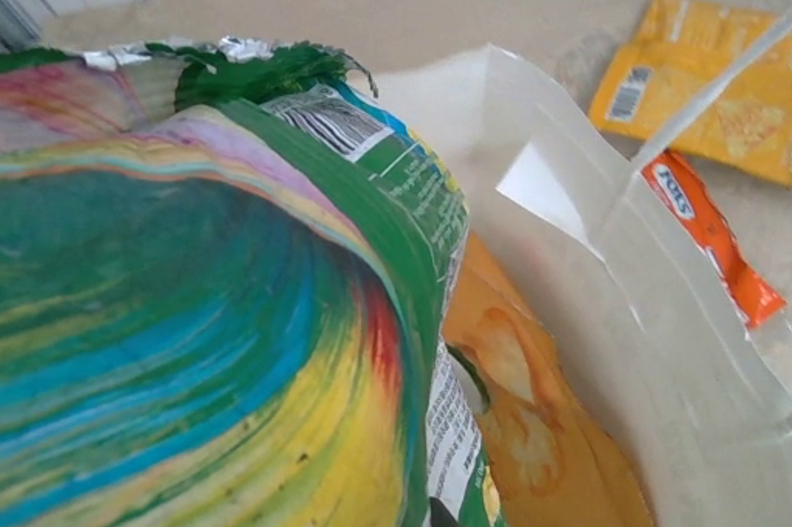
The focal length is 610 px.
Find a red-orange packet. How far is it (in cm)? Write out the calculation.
Pixel: (671, 177)
Opposite edges: (657, 156), (768, 317)
Span in pixels = √((768 − 657)² + (317 − 156)²) = 196 px
Real span ≈ 12.8 cm
Distance = focal length × real span ÷ span in pixels = 610 × 12.8 ÷ 196 = 39.8 cm
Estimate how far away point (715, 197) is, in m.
0.421
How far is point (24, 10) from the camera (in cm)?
55.8
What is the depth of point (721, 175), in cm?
42.5
